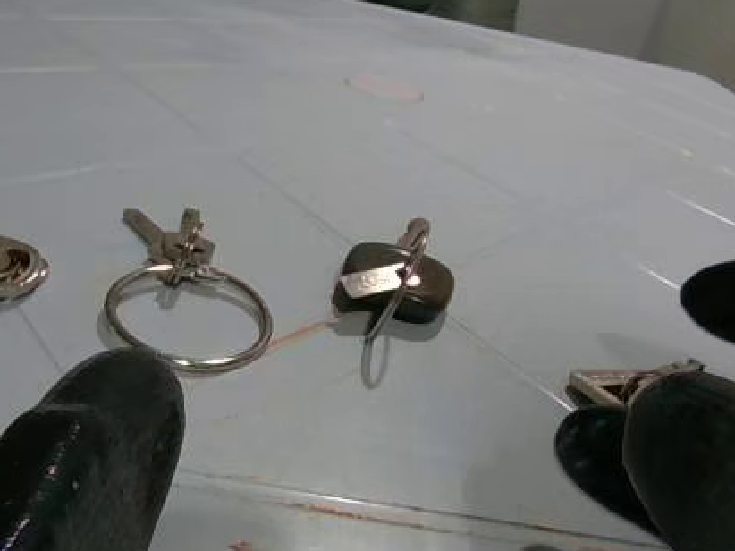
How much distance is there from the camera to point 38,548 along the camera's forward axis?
0.058m

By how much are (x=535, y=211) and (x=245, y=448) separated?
0.684 feet

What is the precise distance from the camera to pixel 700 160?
1.574ft

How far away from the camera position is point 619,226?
0.329m

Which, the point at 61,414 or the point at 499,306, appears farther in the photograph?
the point at 499,306

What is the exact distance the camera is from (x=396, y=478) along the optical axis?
0.151m

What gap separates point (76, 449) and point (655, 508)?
0.074 metres

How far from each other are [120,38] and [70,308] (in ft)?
1.020

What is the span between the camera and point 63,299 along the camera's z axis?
184mm

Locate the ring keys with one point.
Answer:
[188, 301]

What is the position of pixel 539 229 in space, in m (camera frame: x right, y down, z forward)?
(0.071, -0.018, 0.302)

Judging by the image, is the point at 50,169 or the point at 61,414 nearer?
the point at 61,414

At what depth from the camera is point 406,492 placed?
0.148 m

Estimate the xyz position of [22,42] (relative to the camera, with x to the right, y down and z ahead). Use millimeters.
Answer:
(-185, -125, 393)

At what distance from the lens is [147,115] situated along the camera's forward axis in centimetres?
32.5

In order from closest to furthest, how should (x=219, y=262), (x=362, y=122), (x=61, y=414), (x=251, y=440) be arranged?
(x=61, y=414) < (x=251, y=440) < (x=219, y=262) < (x=362, y=122)

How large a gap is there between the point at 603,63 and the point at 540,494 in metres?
0.702

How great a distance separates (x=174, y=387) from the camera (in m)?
0.096

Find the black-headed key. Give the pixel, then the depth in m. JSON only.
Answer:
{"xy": [390, 283], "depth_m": 0.207}
